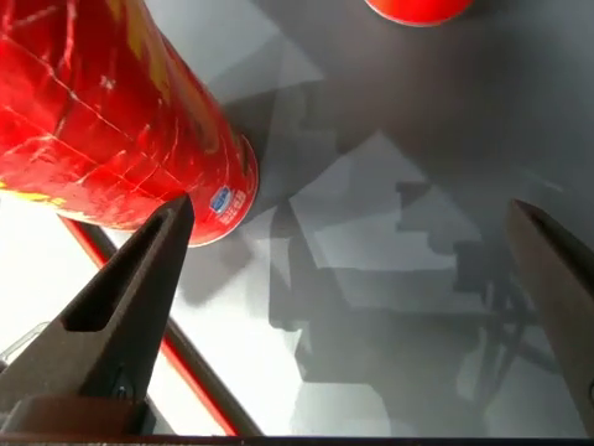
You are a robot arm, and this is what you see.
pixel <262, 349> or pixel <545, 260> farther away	pixel <262, 349>
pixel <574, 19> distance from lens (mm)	219
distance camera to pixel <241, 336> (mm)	204
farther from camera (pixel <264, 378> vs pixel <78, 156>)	pixel <264, 378>
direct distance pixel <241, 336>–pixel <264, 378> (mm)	23
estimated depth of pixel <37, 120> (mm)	84
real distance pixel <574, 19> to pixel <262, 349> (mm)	251
